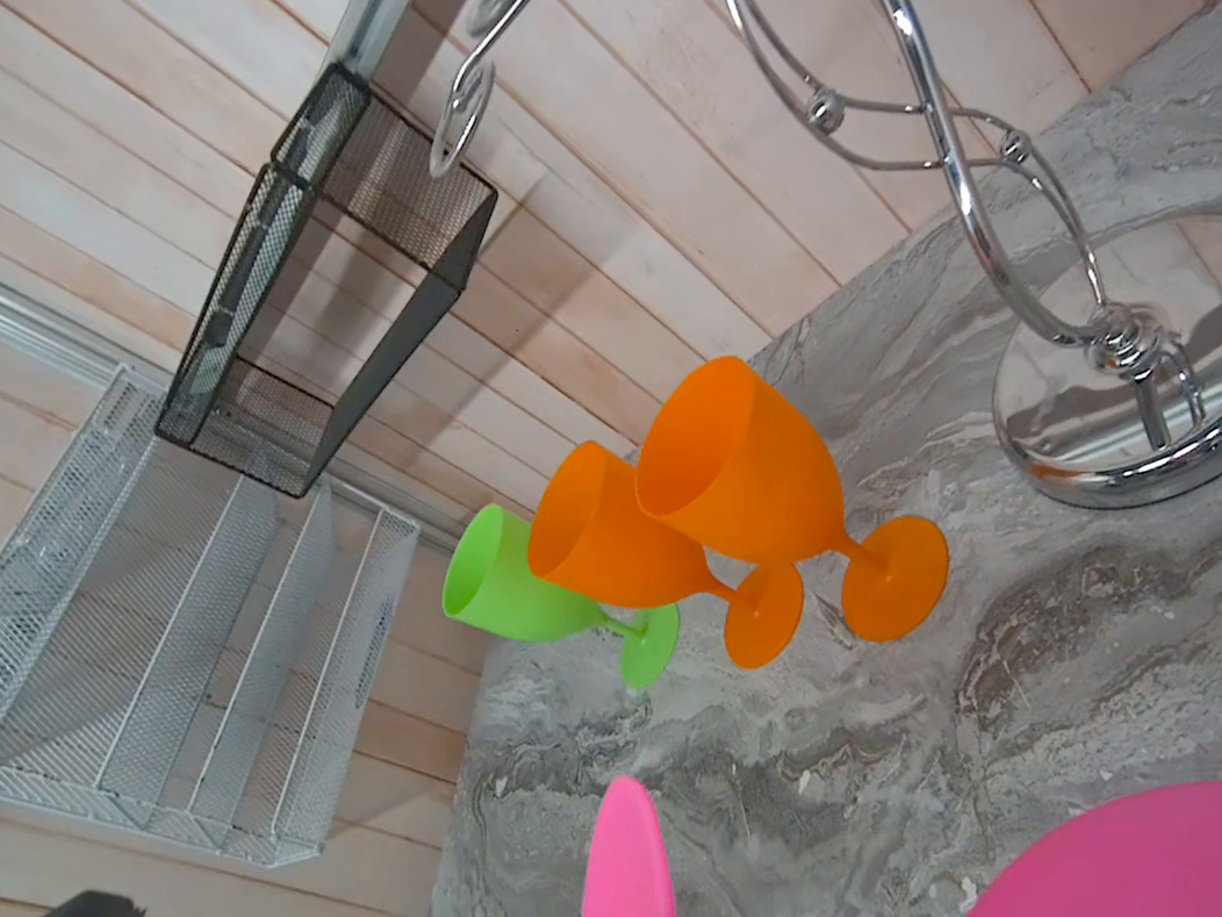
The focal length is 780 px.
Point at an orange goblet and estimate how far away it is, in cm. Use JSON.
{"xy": [604, 549], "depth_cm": 43.7}
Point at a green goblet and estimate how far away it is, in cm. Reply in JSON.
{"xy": [496, 597], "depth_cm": 53.3}
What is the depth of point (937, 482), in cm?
46.9
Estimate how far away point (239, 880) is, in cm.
73.4
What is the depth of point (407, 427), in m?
0.872
